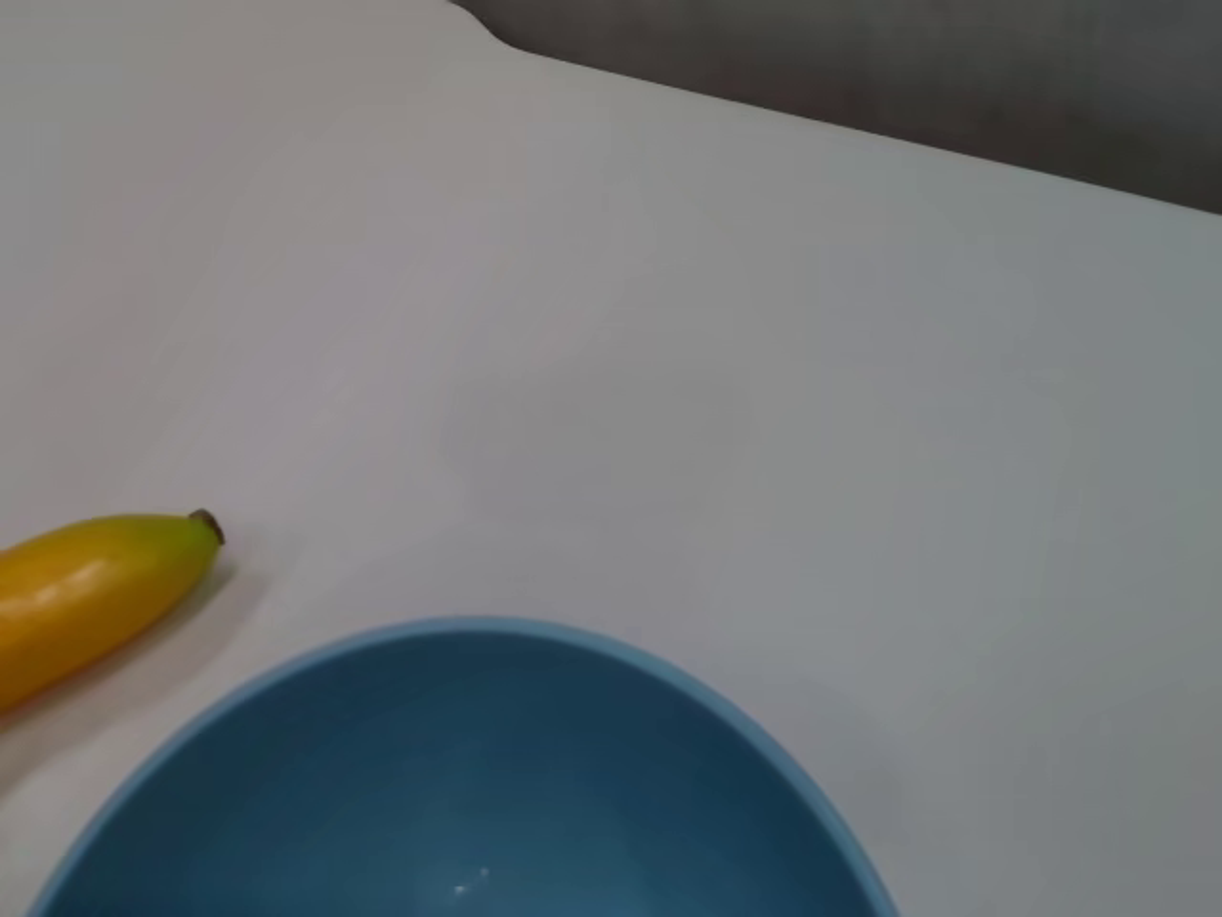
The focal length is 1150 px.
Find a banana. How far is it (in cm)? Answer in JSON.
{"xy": [86, 583], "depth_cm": 31.1}
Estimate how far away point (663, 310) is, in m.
0.42
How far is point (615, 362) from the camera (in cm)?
40.1
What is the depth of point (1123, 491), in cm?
35.2
